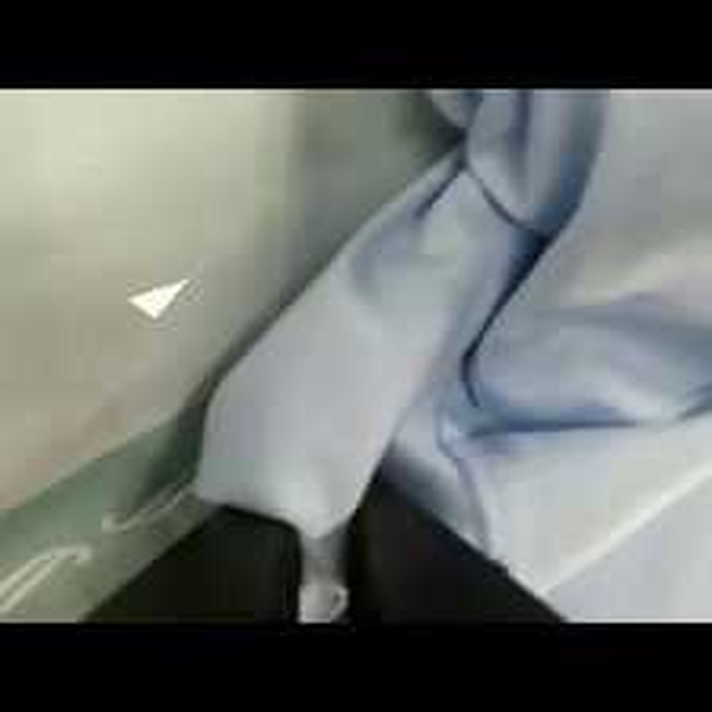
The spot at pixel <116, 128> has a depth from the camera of 9.9 cm.
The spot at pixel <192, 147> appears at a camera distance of 10.8 cm.
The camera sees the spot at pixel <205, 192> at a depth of 11.3 cm.
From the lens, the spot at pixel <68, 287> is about 10.5 cm away.
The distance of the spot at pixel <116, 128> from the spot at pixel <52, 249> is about 1.8 cm.
